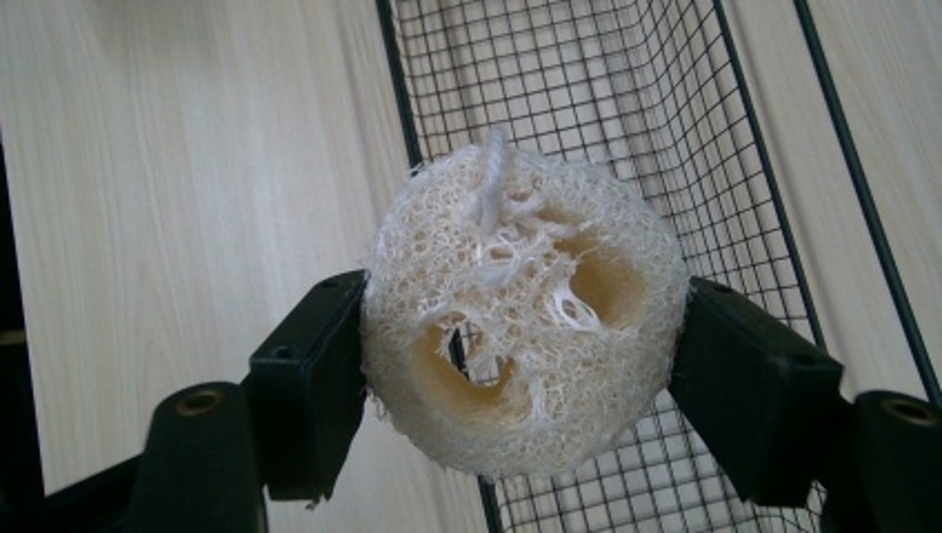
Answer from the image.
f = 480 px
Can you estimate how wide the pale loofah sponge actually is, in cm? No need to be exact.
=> The estimated width of the pale loofah sponge is 5 centimeters.
